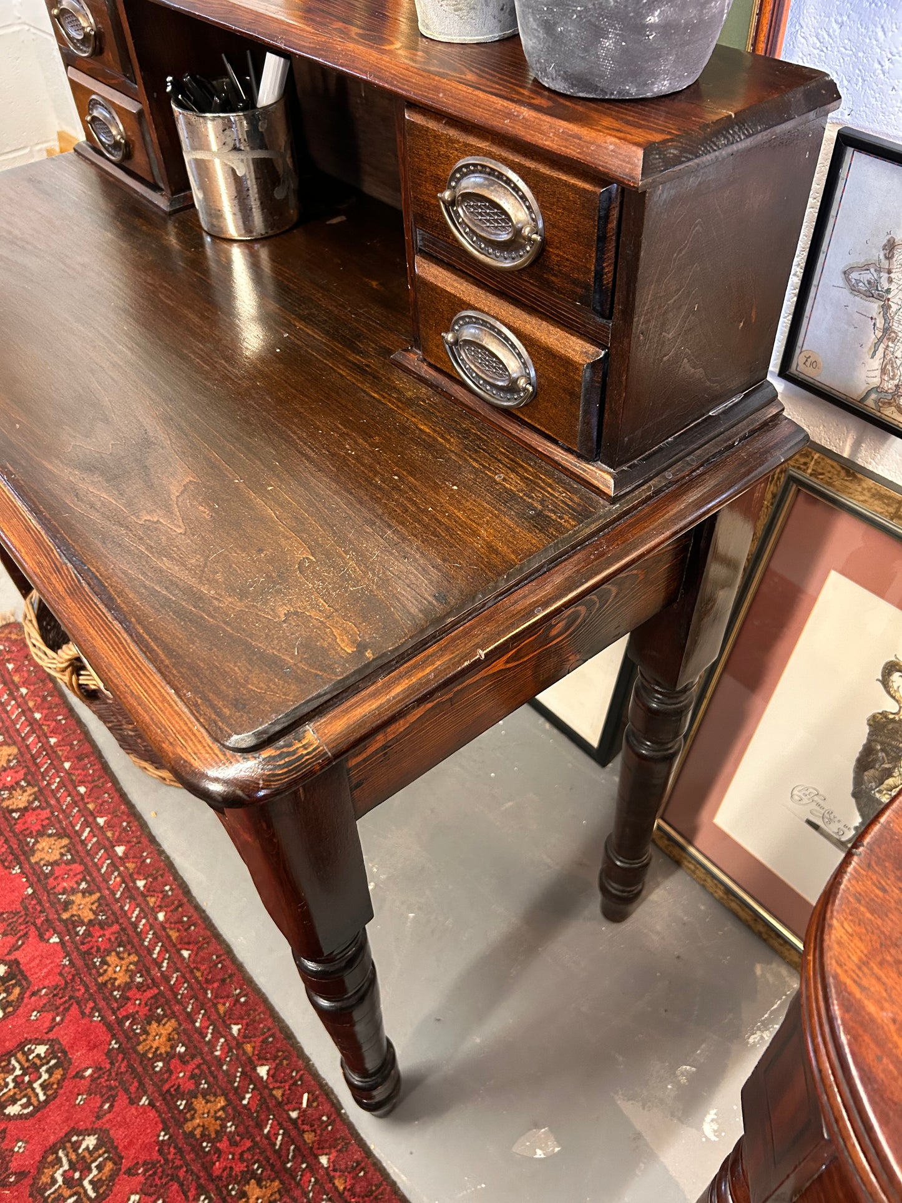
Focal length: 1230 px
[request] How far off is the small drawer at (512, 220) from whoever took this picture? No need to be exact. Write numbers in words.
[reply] eighty-seven centimetres
